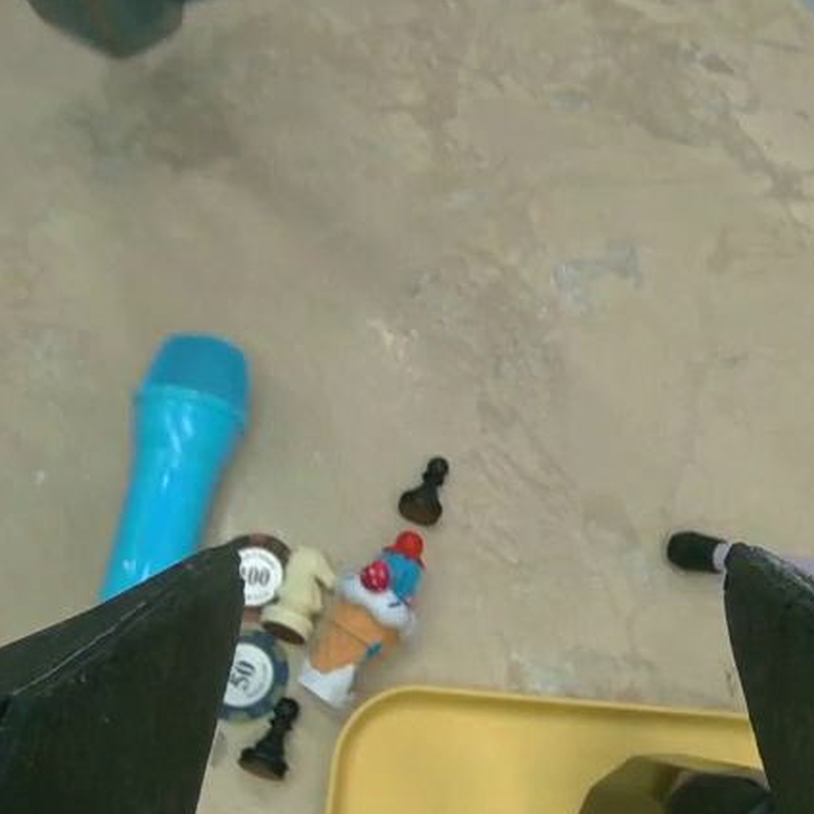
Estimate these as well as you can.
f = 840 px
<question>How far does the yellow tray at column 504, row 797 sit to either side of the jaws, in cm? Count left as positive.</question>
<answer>-0.9</answer>
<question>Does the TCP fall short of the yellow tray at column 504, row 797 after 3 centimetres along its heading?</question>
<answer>Yep.</answer>
